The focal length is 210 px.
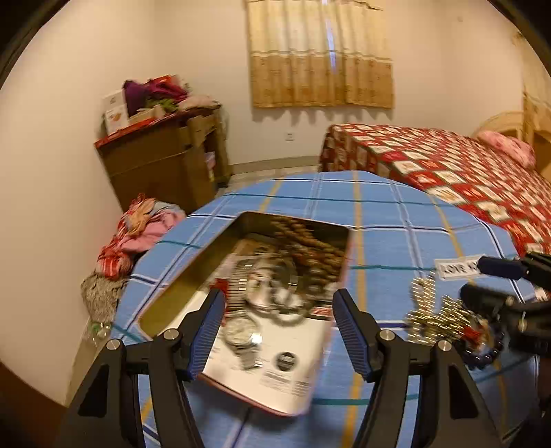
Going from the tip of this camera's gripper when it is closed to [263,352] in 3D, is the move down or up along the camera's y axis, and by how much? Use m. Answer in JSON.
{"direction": "down", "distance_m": 0.066}

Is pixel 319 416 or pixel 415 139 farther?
pixel 415 139

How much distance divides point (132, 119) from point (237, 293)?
133.2cm

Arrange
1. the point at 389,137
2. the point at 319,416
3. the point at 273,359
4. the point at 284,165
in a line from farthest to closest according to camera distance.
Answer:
the point at 284,165 → the point at 389,137 → the point at 273,359 → the point at 319,416

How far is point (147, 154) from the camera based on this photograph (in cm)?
94.9

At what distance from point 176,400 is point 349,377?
149 mm

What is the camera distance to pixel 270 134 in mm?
2033

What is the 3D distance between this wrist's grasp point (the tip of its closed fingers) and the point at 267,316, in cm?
8.0

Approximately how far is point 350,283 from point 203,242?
20.6 cm

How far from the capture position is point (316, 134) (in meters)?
2.047

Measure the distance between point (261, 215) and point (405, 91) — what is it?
2552 mm

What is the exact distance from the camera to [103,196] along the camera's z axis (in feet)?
3.072

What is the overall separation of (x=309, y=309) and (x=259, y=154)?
7.243 feet

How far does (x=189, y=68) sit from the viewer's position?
1464 mm

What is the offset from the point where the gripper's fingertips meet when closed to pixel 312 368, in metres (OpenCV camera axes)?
(0.029, 0.074, 0.020)

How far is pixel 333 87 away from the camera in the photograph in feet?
5.415

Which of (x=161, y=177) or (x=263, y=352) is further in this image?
(x=161, y=177)

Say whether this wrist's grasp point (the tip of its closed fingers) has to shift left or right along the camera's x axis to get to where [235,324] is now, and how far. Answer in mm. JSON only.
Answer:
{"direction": "left", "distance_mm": 40}

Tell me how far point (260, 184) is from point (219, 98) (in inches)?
75.08

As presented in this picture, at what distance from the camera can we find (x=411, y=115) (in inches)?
70.87

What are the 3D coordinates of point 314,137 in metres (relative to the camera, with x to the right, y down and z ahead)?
(0.389, -1.072, 2.070)

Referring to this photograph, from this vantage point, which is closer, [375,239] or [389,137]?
[375,239]

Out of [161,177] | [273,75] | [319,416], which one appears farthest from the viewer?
[273,75]

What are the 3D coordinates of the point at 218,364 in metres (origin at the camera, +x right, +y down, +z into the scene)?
(-0.052, 0.111, 0.157)

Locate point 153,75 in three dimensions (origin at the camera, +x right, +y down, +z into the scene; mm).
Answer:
(-1176, -1531, 1290)

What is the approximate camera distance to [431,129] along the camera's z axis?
1.244 meters

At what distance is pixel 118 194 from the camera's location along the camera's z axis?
1.066 metres
